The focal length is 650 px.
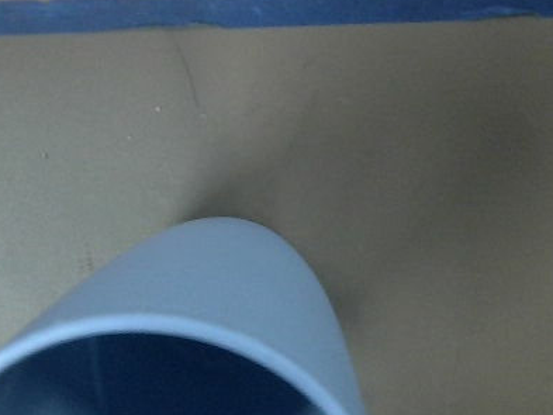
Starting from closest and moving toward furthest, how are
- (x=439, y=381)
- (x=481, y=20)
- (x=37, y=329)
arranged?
1. (x=37, y=329)
2. (x=481, y=20)
3. (x=439, y=381)

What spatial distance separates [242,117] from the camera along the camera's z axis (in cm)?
19.6

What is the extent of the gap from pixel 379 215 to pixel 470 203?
2.8 cm

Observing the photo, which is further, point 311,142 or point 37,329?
point 311,142

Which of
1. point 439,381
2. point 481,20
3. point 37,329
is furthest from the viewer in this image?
point 439,381

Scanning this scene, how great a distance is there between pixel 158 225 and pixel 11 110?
5.5cm

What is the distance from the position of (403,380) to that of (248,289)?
0.333 feet

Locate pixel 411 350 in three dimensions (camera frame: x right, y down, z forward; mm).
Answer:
(44, 47, 211)

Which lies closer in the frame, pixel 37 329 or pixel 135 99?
pixel 37 329

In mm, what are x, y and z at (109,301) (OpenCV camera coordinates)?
(-31, 17, 122)

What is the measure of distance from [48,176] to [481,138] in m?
0.132

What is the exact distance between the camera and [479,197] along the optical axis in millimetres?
197

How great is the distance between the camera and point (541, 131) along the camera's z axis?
0.192 meters

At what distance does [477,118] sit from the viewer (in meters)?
0.192

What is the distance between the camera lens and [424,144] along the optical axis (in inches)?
7.66

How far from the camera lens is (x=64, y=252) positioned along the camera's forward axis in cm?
20.9

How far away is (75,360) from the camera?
0.541ft

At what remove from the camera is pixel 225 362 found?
0.679ft

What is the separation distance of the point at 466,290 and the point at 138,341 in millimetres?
103

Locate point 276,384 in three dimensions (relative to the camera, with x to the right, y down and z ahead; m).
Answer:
(0.000, 0.054, 0.199)

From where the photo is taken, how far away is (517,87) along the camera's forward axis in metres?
0.189

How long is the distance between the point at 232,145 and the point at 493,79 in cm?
7.9

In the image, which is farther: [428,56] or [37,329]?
[428,56]
